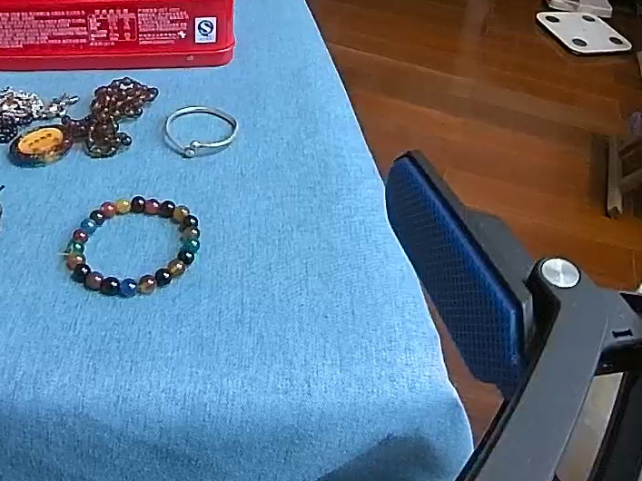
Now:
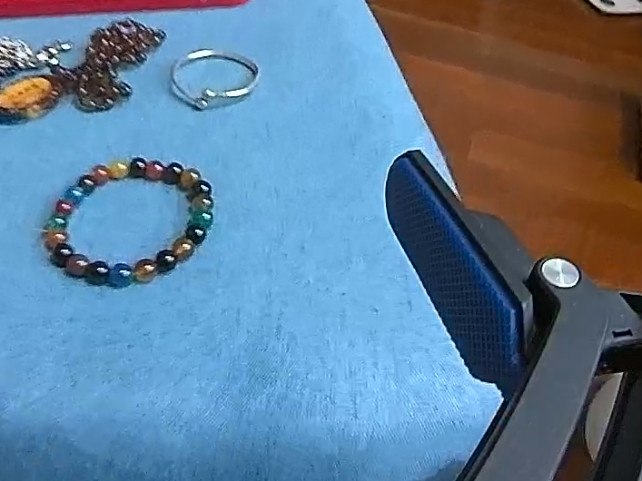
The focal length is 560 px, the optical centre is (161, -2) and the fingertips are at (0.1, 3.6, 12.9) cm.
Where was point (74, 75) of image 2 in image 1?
[82, 126]
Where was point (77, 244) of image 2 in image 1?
[92, 264]
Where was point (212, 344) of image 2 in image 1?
[200, 340]
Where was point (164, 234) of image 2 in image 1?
[161, 257]
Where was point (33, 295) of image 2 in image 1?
[59, 305]
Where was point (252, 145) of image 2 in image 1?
[231, 187]
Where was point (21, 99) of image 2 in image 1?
[38, 146]
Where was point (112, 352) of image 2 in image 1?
[123, 346]
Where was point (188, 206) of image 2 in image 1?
[180, 236]
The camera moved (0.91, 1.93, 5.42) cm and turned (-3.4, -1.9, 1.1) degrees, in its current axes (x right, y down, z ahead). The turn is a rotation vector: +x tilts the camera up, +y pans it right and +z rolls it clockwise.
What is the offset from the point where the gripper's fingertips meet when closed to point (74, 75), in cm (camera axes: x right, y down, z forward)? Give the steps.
Match in image 1: (82, 126)
Lens distortion: small
Corrected for the turn = (82, 126) rotated by (3.4, 1.9, -1.1) degrees = (104, 92)
Parallax in x = 104 − 74 = 30 px
Pixels from centre = 104 − 161 = -57 px
Depth = (focal length × move right − pixels from centre × move ahead) ÷ parallax = (560 × 0.91 − (-57) × 5.42) ÷ 30 = (509.6 − (-308.94)) ÷ 30 = 818.54 ÷ 30 = 27.3 cm
Right of the camera = (x − centre x) × depth ÷ focal length = (74 − 161) × 27.3 ÷ 560 = -4.2 cm
Down from the camera = (y − centre y) × depth ÷ focal length = (75 − (-2)) × 27.3 ÷ 560 = 3.8 cm
From the fingertips = (right, down, depth) − fingertips = (-4.2, 3.8, 27.3) − (0.1, 3.6, 12.9) = (-4.3, 0.2, 14.4) cm
Would the fingertips close on that exact spot? no
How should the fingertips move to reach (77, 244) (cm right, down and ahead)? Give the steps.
Match in image 1: (92, 264)
Lens distortion: large, but it has little effect on this depth
Corrected for the turn = (92, 264) rotated by (3.4, 1.9, -1.1) degrees = (117, 225)
Parallax in x = 117 − 77 = 40 px
Pixels from centre = 117 − 161 = -44 px
Depth = (focal length × move right − pixels from centre × move ahead) ÷ parallax = (560 × 0.91 − (-44) × 5.42) ÷ 40 = (509.6 − (-238.48)) ÷ 40 = 748.08 ÷ 40 = 18.7 cm
Right of the camera ≈ -3.0 cm
Down from the camera ≈ 8.9 cm
From the fingertips = (right, down, depth) − fingertips = (-3.0, 8.9, 18.7) − (0.1, 3.6, 12.9) = (-3.1, 5.3, 5.8) cm
Would the fingertips close on that exact spot? no
